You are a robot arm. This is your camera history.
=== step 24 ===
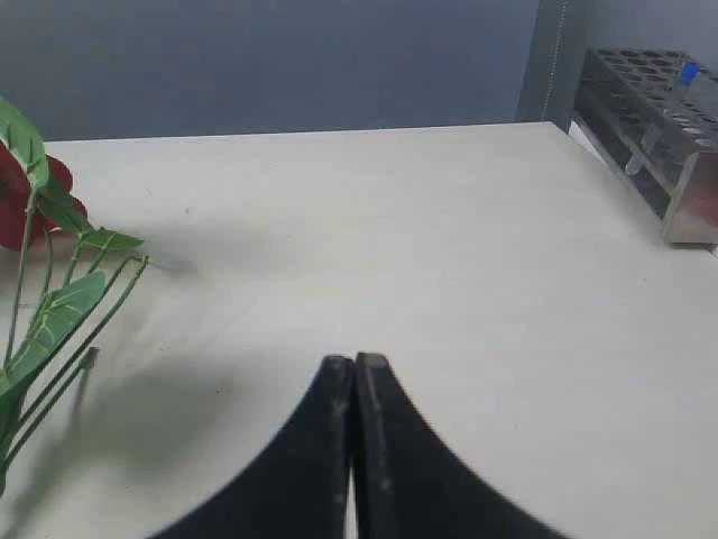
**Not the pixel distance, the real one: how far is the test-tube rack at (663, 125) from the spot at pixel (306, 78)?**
22.1 in.

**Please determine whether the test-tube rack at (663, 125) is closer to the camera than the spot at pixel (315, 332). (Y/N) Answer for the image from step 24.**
N.

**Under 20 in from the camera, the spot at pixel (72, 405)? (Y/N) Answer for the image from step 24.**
Y.

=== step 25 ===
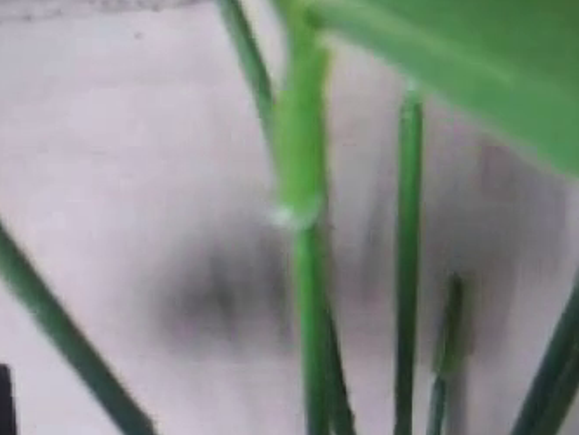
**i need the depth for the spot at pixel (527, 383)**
6.6 in.

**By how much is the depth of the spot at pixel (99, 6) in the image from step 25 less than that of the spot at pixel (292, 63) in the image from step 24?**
29.1 in.

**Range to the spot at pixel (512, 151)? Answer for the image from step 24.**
25.0 in.

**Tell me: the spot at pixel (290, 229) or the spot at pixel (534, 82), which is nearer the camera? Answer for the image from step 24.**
The spot at pixel (290, 229).

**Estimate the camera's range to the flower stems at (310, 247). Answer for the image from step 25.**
5.9 in.

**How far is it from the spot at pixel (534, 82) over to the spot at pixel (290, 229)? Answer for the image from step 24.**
26.7 in.

